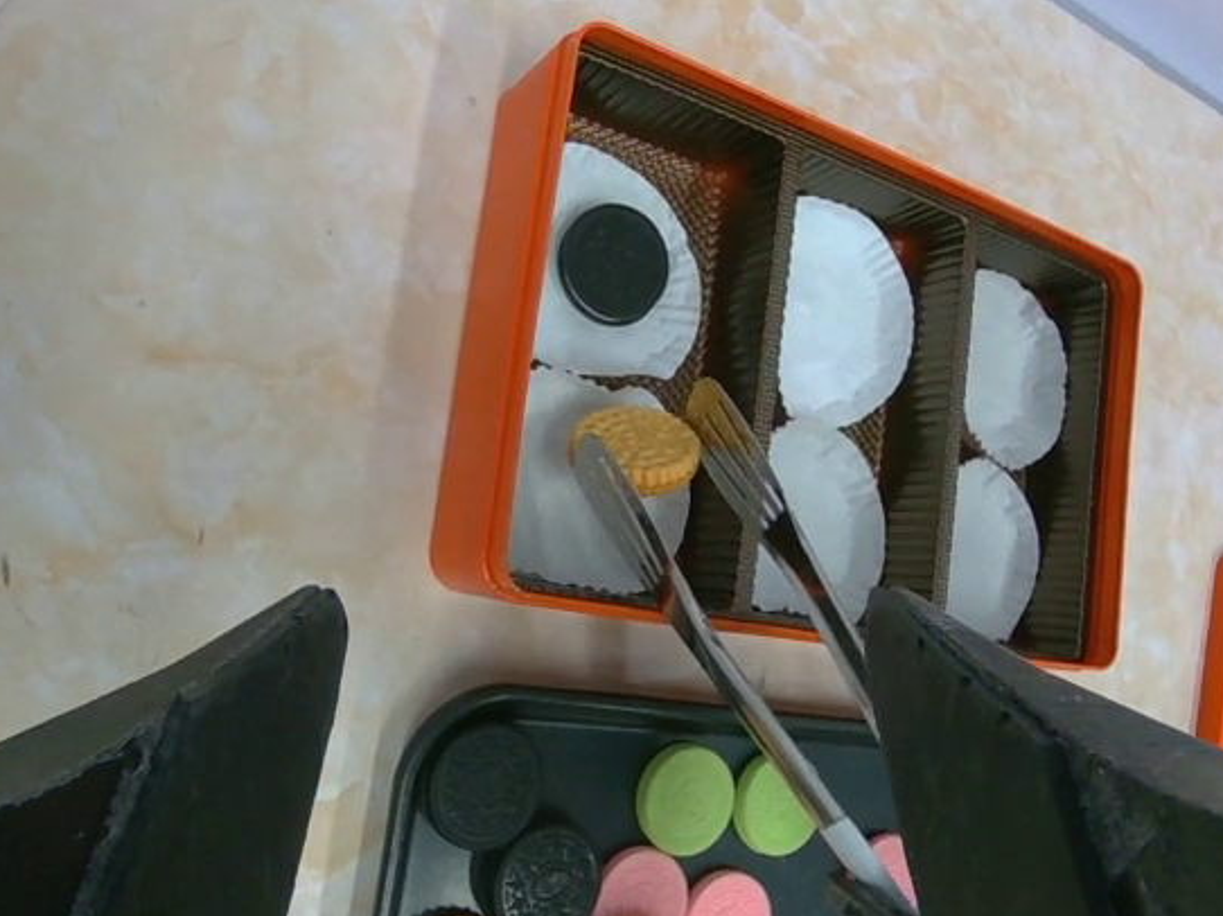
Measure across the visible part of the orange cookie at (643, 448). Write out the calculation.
Real size ≈ 4.9 cm
Endpoints: (581, 421), (695, 471)
Size in pixels = √((695 − 581)² + (471 − 421)²) = 124 px
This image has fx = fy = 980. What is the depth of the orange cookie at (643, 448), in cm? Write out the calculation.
Depth = focal length × real size ÷ size in pixels = 980 × 4.9 ÷ 124 = 38.7 cm
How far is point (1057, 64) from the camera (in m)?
0.544
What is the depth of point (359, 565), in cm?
34.4
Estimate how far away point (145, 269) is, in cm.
31.3
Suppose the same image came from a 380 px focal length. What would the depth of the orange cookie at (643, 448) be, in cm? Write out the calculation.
Depth = focal length × real size ÷ size in pixels = 380 × 4.9 ÷ 124 = 15.0 cm
